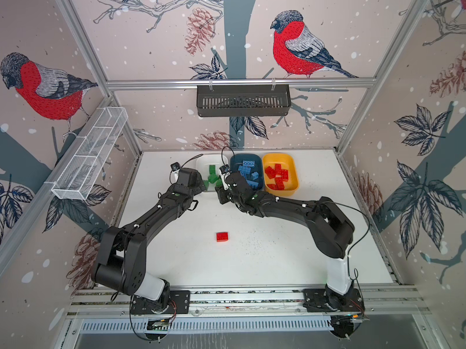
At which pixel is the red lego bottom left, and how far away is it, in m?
(221, 236), 0.893 m
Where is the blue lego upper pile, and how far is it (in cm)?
(252, 164), 115.2 cm
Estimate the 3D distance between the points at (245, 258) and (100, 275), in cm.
54.0
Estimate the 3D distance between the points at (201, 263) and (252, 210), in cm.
34.6
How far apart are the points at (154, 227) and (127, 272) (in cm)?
11.0
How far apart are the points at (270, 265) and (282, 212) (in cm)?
34.9
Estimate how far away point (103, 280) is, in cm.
44.1
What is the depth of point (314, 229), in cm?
50.7
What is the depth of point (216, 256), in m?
0.86
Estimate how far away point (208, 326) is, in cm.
70.8
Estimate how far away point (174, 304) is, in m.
0.74
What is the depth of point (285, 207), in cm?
59.3
